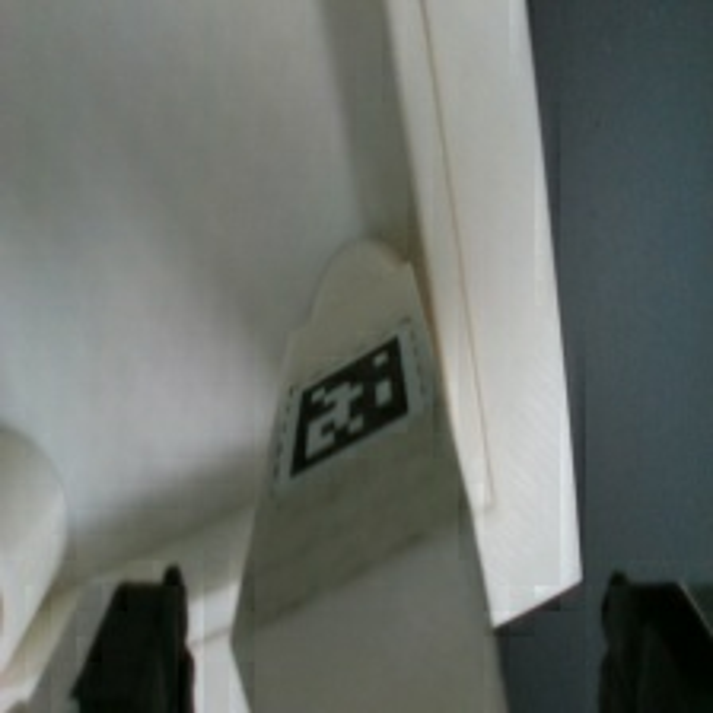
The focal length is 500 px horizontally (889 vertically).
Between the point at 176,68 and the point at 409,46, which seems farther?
the point at 176,68

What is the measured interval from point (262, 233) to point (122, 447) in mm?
58

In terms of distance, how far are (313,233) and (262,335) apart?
0.023 meters

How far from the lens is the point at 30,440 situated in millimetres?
151

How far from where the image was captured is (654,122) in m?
0.140

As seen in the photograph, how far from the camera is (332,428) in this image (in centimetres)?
8.6

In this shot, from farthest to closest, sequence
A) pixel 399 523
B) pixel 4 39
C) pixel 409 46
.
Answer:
pixel 4 39
pixel 409 46
pixel 399 523

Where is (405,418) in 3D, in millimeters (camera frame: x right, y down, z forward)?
(7, 6, 78)

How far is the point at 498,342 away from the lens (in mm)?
122

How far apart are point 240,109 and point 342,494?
0.085 m

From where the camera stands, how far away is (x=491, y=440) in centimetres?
12.7

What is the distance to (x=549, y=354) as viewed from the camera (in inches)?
4.83

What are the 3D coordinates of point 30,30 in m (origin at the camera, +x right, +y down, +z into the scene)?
(-0.086, -0.047, 0.131)

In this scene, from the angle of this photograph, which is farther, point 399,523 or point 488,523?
point 488,523

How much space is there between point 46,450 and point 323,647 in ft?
0.418

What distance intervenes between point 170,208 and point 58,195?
3.0cm

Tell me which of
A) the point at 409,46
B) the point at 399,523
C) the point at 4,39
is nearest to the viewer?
the point at 399,523

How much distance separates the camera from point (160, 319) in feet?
0.479

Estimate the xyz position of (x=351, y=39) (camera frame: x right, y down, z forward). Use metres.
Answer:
(-0.003, -0.046, 0.133)

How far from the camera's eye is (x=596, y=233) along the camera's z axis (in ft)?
0.479

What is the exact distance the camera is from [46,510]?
0.148 metres

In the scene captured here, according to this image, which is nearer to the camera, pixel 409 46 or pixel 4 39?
pixel 409 46

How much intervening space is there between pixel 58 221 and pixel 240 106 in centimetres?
5.4
